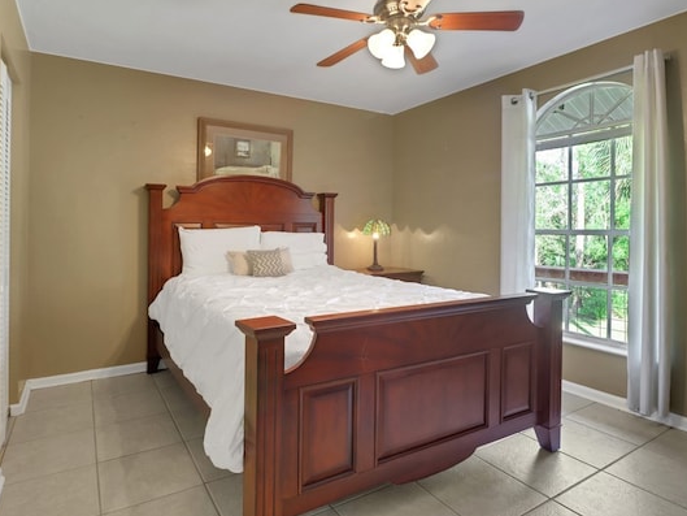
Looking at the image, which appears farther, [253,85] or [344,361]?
[253,85]

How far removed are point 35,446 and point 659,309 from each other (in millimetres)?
3827

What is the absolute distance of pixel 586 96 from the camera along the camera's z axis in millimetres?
3389

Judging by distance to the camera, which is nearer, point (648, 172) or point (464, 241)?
point (648, 172)

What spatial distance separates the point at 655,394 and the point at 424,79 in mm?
2990

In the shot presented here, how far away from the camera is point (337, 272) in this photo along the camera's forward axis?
371 centimetres

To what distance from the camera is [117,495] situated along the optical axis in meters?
1.84

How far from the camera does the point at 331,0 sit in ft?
8.05

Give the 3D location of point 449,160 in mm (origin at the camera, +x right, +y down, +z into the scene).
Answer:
(1069, -992, 4253)

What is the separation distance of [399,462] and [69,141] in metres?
3.29

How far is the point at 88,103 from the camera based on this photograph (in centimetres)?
319

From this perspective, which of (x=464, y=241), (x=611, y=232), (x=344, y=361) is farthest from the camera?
(x=464, y=241)

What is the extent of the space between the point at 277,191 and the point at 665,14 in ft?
10.2

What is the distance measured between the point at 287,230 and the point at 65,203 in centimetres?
190

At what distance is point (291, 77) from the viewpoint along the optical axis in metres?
3.66

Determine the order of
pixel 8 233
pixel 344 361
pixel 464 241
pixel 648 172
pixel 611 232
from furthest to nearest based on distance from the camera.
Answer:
pixel 464 241
pixel 611 232
pixel 648 172
pixel 8 233
pixel 344 361

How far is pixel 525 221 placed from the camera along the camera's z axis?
3.48 m

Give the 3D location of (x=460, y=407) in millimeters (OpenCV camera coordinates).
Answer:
(548, 707, 2009)

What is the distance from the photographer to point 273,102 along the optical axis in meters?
4.06

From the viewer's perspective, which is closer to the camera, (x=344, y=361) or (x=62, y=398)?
(x=344, y=361)

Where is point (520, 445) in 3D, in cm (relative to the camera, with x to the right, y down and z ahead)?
(101, 107, 246)

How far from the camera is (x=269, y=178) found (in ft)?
12.9

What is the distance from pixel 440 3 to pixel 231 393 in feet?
8.07
